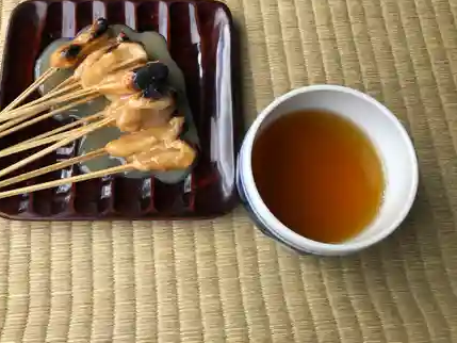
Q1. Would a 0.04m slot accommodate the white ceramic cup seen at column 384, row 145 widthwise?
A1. No.

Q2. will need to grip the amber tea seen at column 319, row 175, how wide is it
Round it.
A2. About 7cm across.

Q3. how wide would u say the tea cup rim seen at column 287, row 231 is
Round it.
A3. 8cm, roughly.

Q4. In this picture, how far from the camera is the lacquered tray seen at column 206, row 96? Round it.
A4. It's roughly 50cm from the lens.

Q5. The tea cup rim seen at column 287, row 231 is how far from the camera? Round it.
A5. Close to 43cm.

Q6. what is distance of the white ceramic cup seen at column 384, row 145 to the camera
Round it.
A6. Depth: 46cm.

